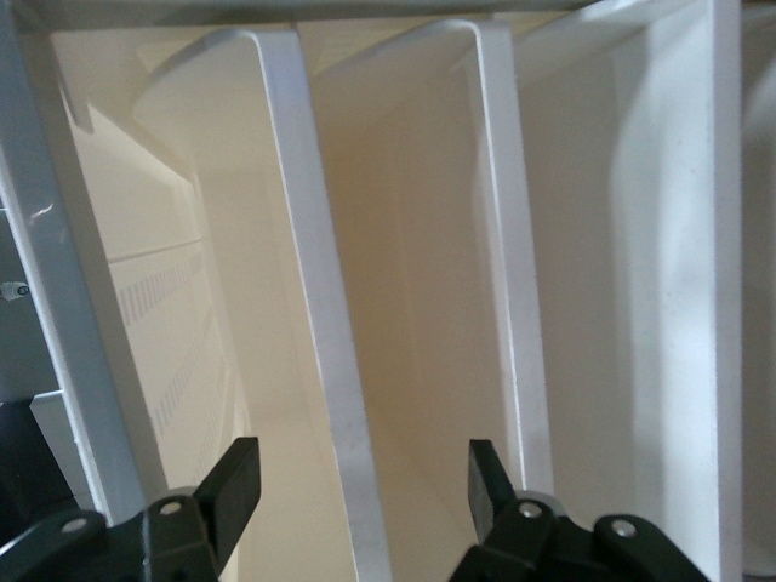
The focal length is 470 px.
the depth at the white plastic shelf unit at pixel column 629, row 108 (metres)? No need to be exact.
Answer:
0.18 metres
